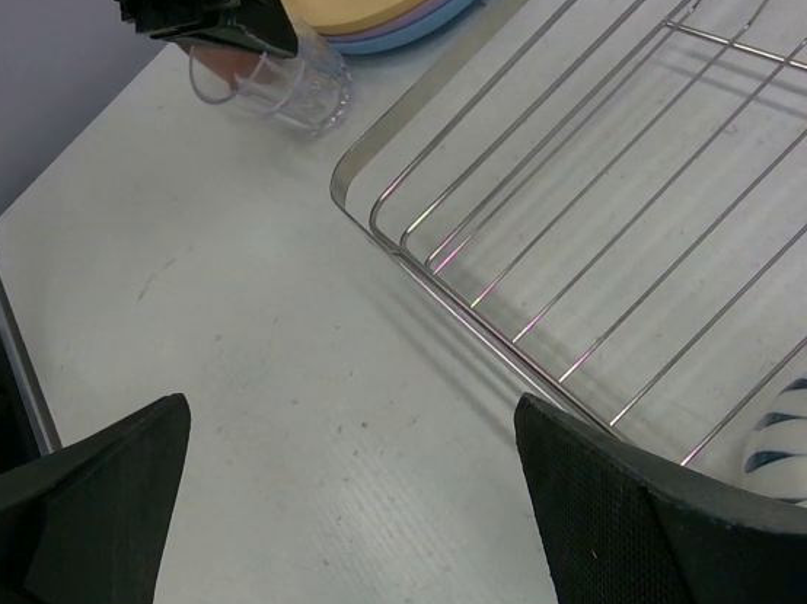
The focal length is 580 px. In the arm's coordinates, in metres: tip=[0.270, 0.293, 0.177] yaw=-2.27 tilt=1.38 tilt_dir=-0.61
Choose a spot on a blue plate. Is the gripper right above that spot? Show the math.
Blue plate: pixel (372, 45)
Spot straight below the gripper: (492, 501)
Offset right in the picture ~ -0.046 m
Offset up in the picture ~ 0.326 m
Picture right, in the arm's axes = (cos(yaw), sin(yaw)) = (cos(-2.27), sin(-2.27)) = (-0.644, -0.765)
Picture up, in the arm's axes = (-sin(yaw), cos(yaw)) = (0.765, -0.644)
Move = offset right * picture right + offset up * picture up = -0.046 * (-0.644, -0.765) + 0.326 * (0.765, -0.644) = (0.279, -0.175) m
Goal = tip + move = (0.270, 0.293) + (0.279, -0.175) = (0.549, 0.118) m
Distance to move = sqrt(0.279**2 + (-0.175)**2) = 0.329 m
Lined up (within 0.02 m)? 0.329 >= 0.02, so no
